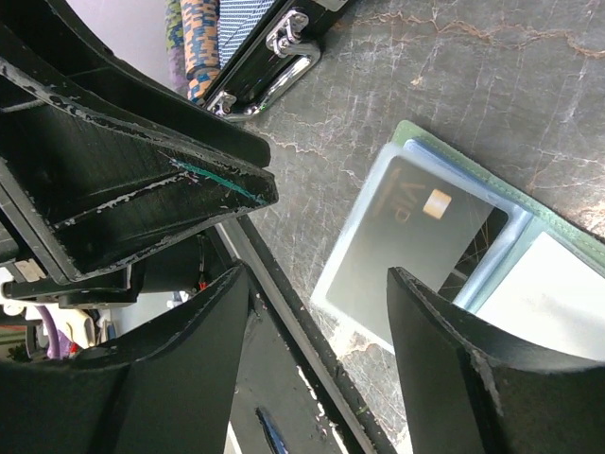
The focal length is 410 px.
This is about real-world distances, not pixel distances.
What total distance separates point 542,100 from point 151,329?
163 mm

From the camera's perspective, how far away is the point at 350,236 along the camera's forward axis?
20.1 centimetres

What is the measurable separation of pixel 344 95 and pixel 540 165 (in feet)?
0.436

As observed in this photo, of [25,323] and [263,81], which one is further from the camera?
[25,323]

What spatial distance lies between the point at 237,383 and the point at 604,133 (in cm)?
30.9

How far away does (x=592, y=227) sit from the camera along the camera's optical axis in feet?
0.467

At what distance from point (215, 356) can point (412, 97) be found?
168 millimetres

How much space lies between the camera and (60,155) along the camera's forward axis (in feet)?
0.462

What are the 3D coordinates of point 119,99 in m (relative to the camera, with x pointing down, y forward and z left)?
(-0.054, 0.176, 0.077)

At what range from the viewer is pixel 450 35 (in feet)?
0.637

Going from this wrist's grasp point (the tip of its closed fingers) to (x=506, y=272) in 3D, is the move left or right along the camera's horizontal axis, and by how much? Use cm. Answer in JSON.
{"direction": "right", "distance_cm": 7.6}

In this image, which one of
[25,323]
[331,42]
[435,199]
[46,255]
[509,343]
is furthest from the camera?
[25,323]

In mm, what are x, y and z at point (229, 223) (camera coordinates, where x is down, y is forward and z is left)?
(-3, 379, 67)

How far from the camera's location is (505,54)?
6.75 inches

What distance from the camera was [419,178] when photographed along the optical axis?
0.583 ft

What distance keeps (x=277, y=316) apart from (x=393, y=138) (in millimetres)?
164

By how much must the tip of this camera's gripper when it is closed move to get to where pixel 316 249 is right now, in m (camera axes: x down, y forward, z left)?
(-0.003, 0.124, -0.004)

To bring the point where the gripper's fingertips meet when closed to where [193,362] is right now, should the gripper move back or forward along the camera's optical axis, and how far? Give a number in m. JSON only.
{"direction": "back", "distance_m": 0.064}

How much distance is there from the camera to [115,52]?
0.544 m

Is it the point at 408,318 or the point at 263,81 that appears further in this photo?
the point at 263,81

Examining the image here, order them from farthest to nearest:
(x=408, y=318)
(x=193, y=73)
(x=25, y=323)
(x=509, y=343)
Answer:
1. (x=25, y=323)
2. (x=193, y=73)
3. (x=408, y=318)
4. (x=509, y=343)

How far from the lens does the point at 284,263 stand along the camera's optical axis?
12.04 inches

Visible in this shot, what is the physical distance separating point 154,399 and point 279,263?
0.244 meters

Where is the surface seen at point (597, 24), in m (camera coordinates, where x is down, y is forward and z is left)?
(-0.074, 0.143, -0.108)

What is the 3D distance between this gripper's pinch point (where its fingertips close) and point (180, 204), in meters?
0.059

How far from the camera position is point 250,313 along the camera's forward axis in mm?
334

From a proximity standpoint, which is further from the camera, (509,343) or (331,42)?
(331,42)
